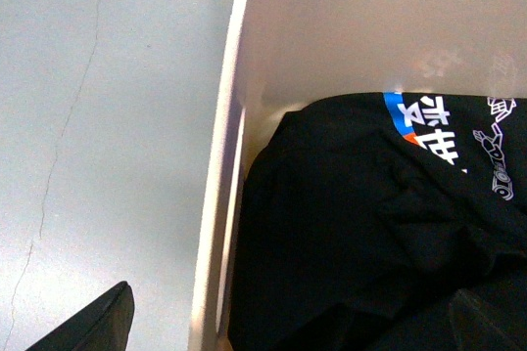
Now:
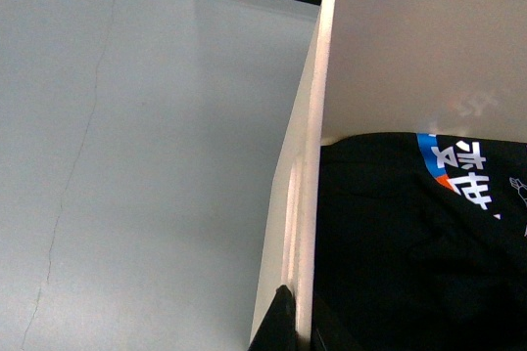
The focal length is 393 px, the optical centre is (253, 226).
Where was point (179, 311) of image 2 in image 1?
[181, 269]
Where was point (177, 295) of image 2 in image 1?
[180, 253]
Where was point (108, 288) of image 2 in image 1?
[105, 243]
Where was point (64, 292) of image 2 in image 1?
[57, 246]
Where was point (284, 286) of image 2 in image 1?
on the gripper
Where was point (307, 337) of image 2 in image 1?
on the gripper
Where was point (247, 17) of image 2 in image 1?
out of view
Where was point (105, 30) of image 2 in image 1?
out of view
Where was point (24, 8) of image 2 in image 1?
out of view
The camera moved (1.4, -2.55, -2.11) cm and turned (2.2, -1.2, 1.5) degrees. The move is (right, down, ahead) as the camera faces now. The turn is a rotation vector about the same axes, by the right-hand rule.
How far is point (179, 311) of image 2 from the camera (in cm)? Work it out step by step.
Same point in image 1: (181, 269)
Lens distortion: small
With the camera's turn undone = (181, 269) rotated by (-2.2, 1.2, -1.5) degrees = (190, 286)
Parallax in y = 286 - 311 = -25 px
Pixels from centre = 286 - 226 = 60 px
Depth = (focal length × move down - pixels from centre × move ahead) / parallax = (393 × (-2.55) - 60 × (-2.11)) / (-25) = (-1002.15 - (-126.6)) / (-25) = -875.55 / (-25) = 35.0 cm
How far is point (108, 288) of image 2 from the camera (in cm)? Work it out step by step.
Same point in image 1: (105, 243)
Lens distortion: small
With the camera's turn undone = (105, 243) rotated by (-2.2, 1.2, -1.5) degrees = (115, 262)
Parallax in y = 262 - 288 = -26 px
Pixels from centre = 262 - 226 = 36 px
Depth = (focal length × move down - pixels from centre × move ahead) / parallax = (393 × (-2.55) - 36 × (-2.11)) / (-26) = (-1002.15 - (-75.96)) / (-26) = -926.19 / (-26) = 35.6 cm
